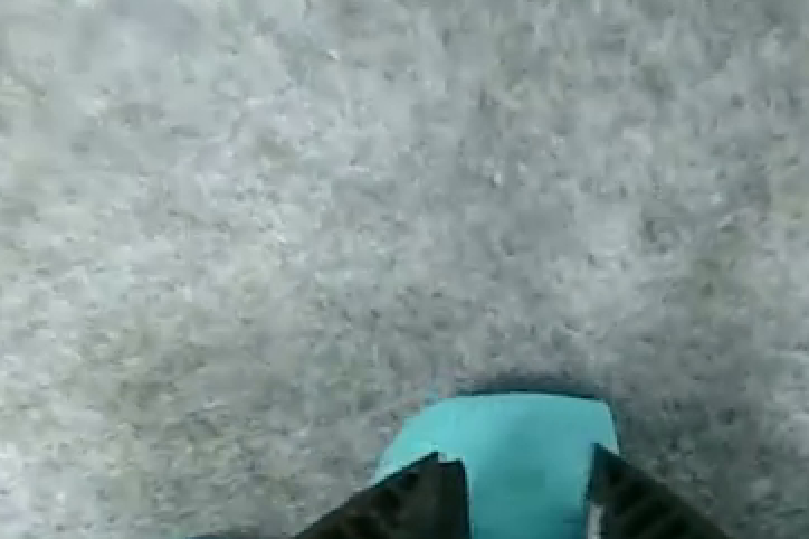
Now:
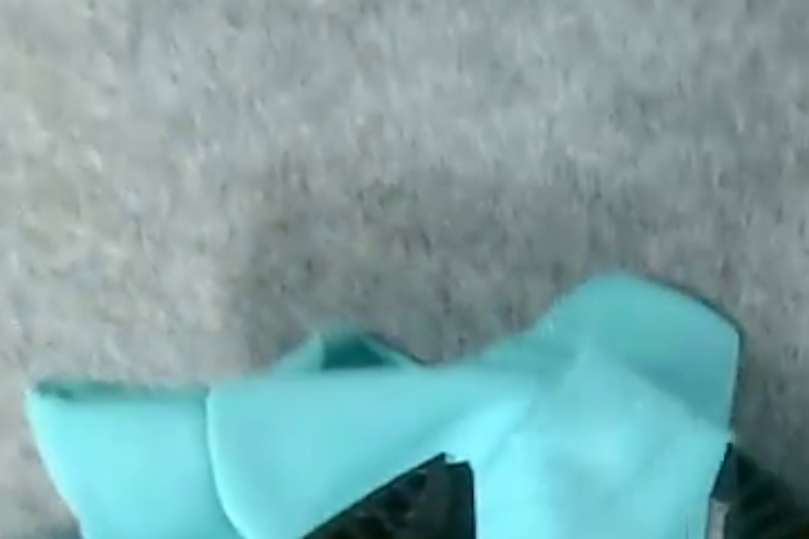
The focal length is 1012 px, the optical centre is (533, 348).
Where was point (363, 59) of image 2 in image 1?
[39, 258]
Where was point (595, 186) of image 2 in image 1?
[362, 302]
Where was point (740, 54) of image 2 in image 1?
[463, 100]
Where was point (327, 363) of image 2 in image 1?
out of view
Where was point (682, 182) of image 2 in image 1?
[464, 264]
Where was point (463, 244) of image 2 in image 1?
[255, 413]
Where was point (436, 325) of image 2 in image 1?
[271, 503]
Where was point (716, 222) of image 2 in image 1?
[524, 294]
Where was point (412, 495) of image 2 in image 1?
on the gripper
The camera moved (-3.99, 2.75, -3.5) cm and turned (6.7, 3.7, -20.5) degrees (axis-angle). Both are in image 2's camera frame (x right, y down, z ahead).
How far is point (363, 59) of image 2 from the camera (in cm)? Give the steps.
Same point in image 1: (39, 258)
Lens distortion: small
Without the rotation = (39, 258) rotated by (-6.7, -3.7, 20.5) degrees = (8, 191)
Disparity in x = 8 - 363 = -355 px
Pixels from centre = 8 - 533 = -525 px
Depth = (focal length × move right - pixels from centre × move ahead) / disparity = (1012 × (-3.99) - (-525) × (-3.5)) / (-355) = (-4037.88 - 1837.5) / (-355) = -5875.38 / (-355) = 16.6 cm
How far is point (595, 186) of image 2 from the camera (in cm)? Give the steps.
Same point in image 1: (362, 302)
Lens distortion: small
Without the rotation = (362, 302) rotated by (-6.7, -3.7, 20.5) degrees = (302, 349)
Disparity in x = 302 - 595 = -293 px
Pixels from centre = 302 - 533 = -231 px
Depth = (focal length × move right - pixels from centre × move ahead) / disparity = (1012 × (-3.99) - (-231) × (-3.5)) / (-293) = (-4037.88 - 808.5) / (-293) = -4846.38 / (-293) = 16.5 cm
